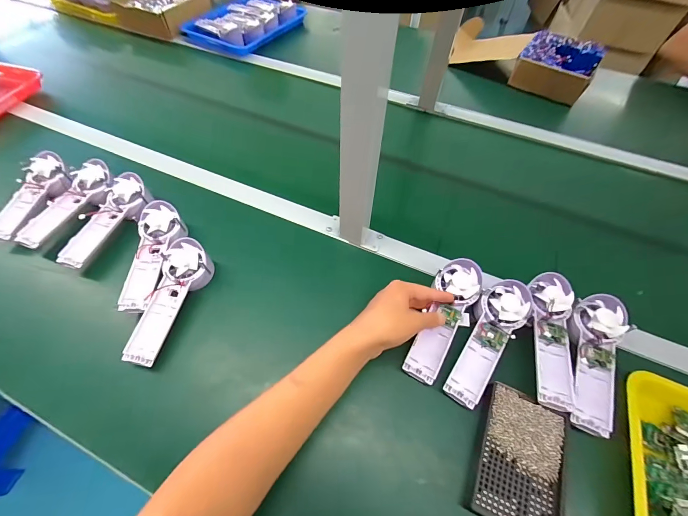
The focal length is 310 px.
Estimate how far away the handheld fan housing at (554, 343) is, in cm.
40.6
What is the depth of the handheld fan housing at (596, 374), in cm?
39.7
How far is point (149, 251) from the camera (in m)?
0.451
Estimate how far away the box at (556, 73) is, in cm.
77.0
